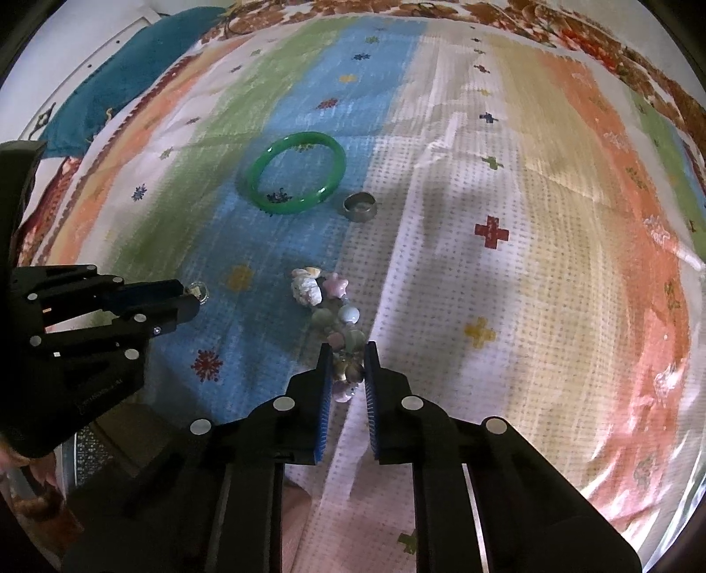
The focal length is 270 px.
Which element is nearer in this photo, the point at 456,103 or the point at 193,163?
the point at 456,103

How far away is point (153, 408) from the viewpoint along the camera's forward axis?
13.7cm

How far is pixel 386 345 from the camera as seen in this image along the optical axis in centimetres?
13.0

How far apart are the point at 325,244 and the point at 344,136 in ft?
0.312

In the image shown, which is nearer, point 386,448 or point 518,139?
point 386,448

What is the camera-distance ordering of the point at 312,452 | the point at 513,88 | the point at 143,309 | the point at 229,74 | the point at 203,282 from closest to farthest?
1. the point at 312,452
2. the point at 143,309
3. the point at 203,282
4. the point at 513,88
5. the point at 229,74

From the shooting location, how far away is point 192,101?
0.881 feet

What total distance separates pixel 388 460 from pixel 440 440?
1.6 cm

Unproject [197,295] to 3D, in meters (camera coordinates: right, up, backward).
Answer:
(-0.102, -0.004, -0.158)

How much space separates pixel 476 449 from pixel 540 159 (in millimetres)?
199

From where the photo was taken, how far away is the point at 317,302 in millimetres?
139

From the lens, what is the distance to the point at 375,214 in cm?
15.6

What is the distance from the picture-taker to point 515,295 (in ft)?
0.412

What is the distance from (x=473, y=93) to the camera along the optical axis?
0.187 m

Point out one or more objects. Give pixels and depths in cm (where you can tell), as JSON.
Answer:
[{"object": "green bangle", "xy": [291, 208]}, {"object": "white cat charm", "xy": [305, 289], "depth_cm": 13.7}, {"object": "wide silver band ring", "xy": [360, 206]}, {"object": "beaded bracelet", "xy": [348, 315]}, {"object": "teal cloth", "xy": [132, 74]}, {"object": "rings", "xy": [197, 290]}]

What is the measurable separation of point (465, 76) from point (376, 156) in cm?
16.6

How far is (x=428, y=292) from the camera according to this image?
5.30 inches

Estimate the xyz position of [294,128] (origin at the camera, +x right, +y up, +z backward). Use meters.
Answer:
(-0.049, 0.137, -0.201)
